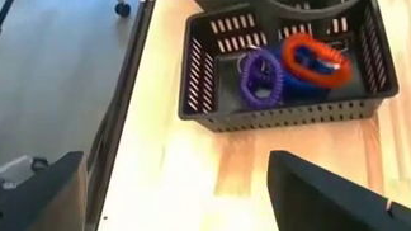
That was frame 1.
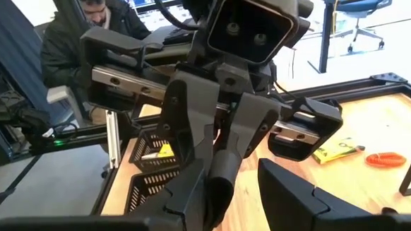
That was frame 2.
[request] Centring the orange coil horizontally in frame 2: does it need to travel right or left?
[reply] Left.
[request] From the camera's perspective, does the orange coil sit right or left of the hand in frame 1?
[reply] Right.
